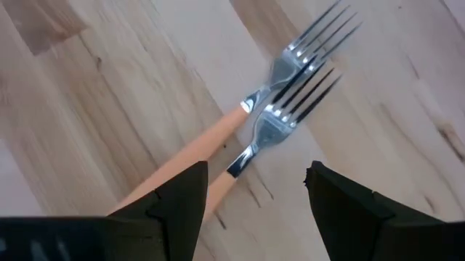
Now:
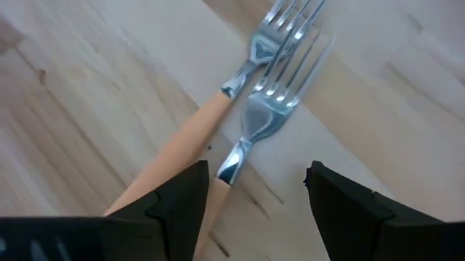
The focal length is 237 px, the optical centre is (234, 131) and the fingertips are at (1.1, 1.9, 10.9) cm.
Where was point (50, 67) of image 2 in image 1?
[106, 56]
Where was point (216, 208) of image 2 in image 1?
[222, 195]
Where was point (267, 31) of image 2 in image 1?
[289, 57]
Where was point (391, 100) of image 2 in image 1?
[376, 134]
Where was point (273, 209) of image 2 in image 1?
[265, 201]
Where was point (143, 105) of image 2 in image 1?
[178, 104]
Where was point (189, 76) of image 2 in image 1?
[218, 87]
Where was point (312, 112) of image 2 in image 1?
[309, 133]
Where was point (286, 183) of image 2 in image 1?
[278, 184]
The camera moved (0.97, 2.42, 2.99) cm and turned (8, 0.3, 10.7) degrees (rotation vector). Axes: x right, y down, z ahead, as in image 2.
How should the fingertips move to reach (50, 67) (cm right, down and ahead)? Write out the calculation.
Match in image 1: (106, 56)
Lens distortion: small
With the camera's turn undone = (106, 56) rotated by (-8, -0.3, -10.7) degrees = (99, 115)
Parallax in x = 99 - 50 = 49 px
Pixels from centre = 99 - 234 = -135 px
Depth = (focal length × move right - pixels from centre × move ahead) / parallax = (237 × 0.97 - (-135) × 2.99) / 49 = (229.89 - (-403.65)) / 49 = 633.54 / 49 = 12.9 cm
Right of the camera ≈ -10.2 cm
Down from the camera ≈ -3.6 cm
From the fingertips = (right, down, depth) - fingertips = (-10.2, -3.6, 12.9) - (1.1, 1.9, 10.9) = (-11.3, -5.5, 2.0) cm
Between the fingers? no
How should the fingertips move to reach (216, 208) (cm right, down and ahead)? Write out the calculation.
Match in image 1: (222, 195)
Lens distortion: small
With the camera's turn undone = (222, 195) rotated by (-8, -0.3, -10.7) degrees = (236, 233)
Parallax in y = 233 - 208 = 25 px
Pixels from centre = 233 - 131 = 102 px
Depth = (focal length × move down - pixels from centre × move ahead) / parallax = (237 × 2.42 - 102 × 2.99) / 25 = (573.54 - 304.98) / 25 = 268.56 / 25 = 10.7 cm
Right of the camera = (x - centre x) × depth / focal length = (216 - 234) × 10.7 / 237 = -0.8 cm
Down from the camera = (y - centre y) × depth / focal length = (208 - 131) × 10.7 / 237 = 3.5 cm
From the fingertips = (right, down, depth) - fingertips = (-0.8, 3.5, 10.7) - (1.1, 1.9, 10.9) = (-1.9, 1.6, -0.2) cm
Between the fingers? maybe
